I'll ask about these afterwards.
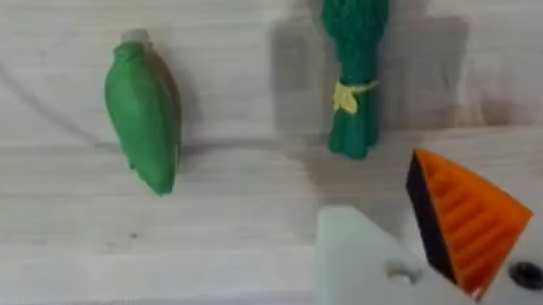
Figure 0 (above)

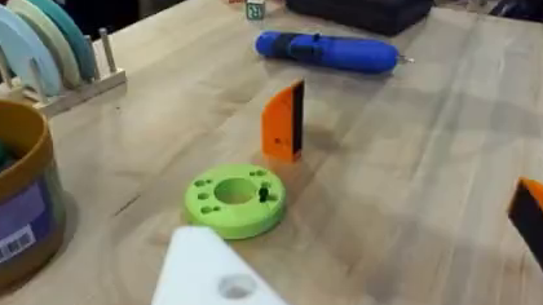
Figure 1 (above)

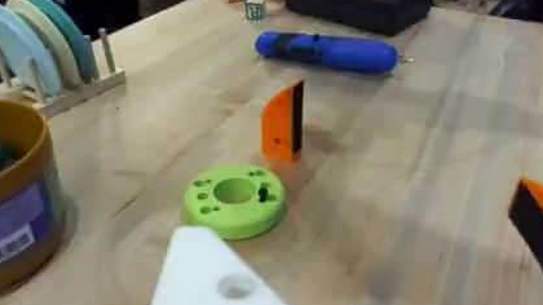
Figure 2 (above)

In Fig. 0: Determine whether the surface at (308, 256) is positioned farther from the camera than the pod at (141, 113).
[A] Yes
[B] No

A

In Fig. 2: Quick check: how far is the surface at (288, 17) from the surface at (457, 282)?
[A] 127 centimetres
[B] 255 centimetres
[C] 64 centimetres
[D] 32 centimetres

C

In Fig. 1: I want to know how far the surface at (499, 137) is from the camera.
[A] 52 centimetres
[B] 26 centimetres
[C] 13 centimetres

A

